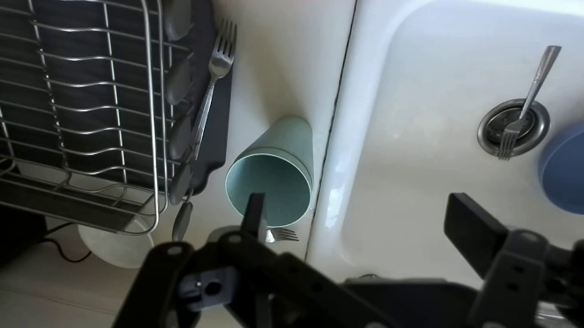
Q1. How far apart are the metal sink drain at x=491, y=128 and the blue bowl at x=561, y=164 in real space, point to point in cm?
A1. 12.9

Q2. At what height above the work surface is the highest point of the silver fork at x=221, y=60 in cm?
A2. 2.7

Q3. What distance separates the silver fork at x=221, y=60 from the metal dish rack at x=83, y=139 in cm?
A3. 21.9

